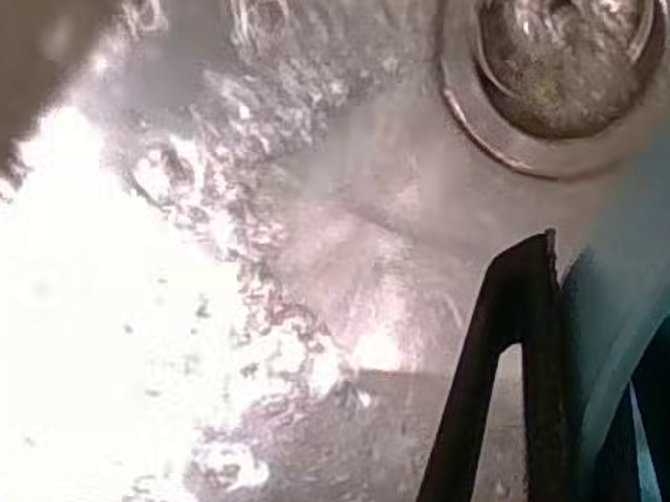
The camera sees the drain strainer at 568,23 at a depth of 39.6 centimeters.
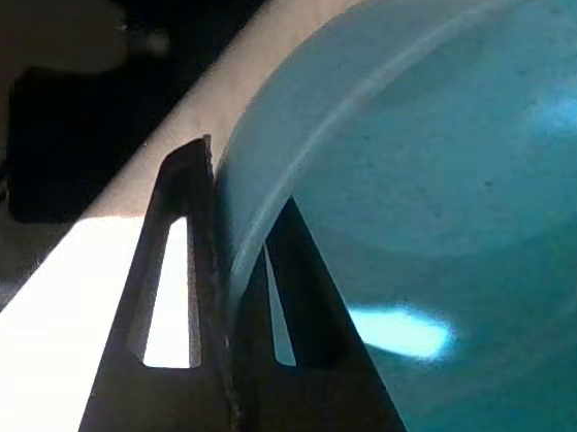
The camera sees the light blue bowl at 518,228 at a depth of 17.3 centimeters.
